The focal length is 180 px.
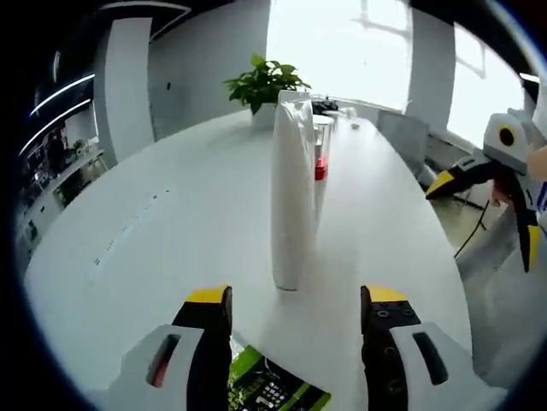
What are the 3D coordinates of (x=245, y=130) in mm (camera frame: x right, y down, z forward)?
(-214, -373, 769)

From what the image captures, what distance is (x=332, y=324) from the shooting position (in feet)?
0.517

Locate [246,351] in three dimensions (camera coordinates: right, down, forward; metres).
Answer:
(-0.042, 0.132, 0.129)

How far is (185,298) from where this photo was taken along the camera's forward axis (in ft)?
0.543

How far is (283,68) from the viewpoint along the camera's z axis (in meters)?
0.635

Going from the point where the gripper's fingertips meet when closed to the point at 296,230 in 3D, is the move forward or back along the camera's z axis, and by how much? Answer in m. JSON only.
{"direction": "back", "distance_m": 0.019}

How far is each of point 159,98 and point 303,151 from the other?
11.064 feet

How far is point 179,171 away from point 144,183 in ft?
0.379

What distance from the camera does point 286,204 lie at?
3.56 inches

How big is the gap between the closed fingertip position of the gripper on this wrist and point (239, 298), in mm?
89

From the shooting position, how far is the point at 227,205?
30.7 cm

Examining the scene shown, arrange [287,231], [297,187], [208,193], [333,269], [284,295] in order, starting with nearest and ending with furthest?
[297,187] < [287,231] < [284,295] < [333,269] < [208,193]

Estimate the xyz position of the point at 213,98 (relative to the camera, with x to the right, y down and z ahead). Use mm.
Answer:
(-1050, -1505, 1915)

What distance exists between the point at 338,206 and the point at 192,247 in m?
0.251

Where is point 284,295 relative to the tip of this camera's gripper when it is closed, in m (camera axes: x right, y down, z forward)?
(-0.006, 0.044, 0.060)

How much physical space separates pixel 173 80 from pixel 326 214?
3072 mm

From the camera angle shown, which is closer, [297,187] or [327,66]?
[297,187]

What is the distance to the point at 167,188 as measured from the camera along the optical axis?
13.71 inches

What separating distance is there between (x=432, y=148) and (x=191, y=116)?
126.67 inches

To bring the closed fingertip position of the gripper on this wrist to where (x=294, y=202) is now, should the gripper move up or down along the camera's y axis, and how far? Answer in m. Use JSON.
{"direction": "up", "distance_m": 0.054}

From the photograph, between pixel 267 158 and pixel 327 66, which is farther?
pixel 327 66

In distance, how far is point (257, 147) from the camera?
560 millimetres

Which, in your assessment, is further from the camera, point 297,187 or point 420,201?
point 420,201

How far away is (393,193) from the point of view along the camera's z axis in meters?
0.370

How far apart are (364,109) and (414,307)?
2150 mm

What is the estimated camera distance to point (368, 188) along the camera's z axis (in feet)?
1.246

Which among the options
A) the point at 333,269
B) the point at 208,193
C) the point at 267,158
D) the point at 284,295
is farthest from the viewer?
the point at 267,158
